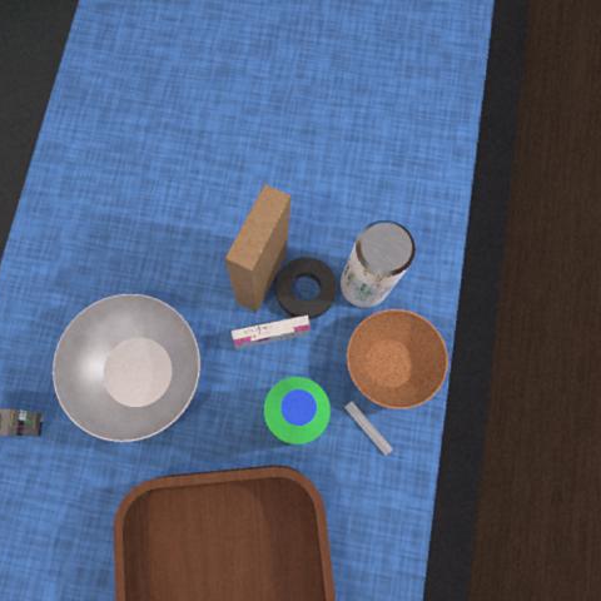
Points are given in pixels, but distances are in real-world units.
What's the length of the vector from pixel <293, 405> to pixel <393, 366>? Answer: 180 mm.
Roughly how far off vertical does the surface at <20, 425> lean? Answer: 0 degrees.
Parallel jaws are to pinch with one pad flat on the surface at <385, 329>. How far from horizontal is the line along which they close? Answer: 35 degrees.
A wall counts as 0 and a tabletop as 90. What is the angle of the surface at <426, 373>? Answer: 34 degrees.
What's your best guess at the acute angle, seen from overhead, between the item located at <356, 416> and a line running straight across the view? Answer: 49 degrees.
